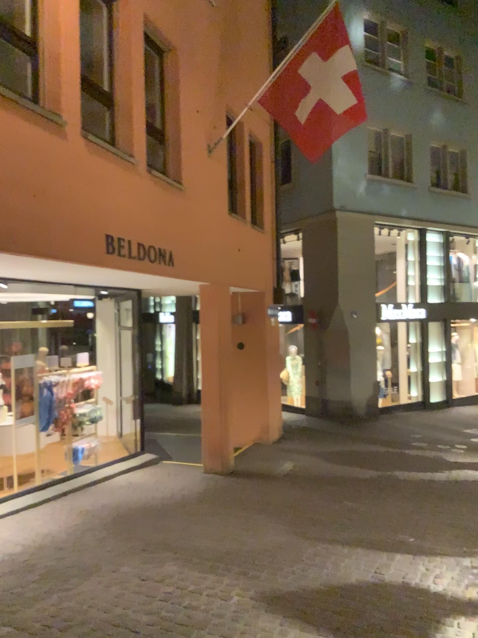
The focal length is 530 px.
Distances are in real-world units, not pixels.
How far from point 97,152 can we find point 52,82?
2.17 ft

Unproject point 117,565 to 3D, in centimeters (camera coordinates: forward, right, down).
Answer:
(391, -89, 186)

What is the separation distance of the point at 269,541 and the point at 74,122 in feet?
12.4

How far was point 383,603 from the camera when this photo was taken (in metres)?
3.50

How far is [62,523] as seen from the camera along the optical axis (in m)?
4.78

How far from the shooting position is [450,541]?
4.54m

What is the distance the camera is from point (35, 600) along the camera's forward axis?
3348mm

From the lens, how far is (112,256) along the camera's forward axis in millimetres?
4664

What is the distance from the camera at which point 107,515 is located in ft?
16.3

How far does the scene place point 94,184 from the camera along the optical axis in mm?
4555

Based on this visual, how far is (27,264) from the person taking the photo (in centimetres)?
403

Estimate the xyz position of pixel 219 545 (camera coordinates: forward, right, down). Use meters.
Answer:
(4.34, -0.15, 1.90)

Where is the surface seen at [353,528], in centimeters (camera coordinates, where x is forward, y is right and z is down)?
(478, 104, 194)

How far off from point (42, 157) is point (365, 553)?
3954 millimetres

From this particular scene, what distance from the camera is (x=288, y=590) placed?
12.0 feet
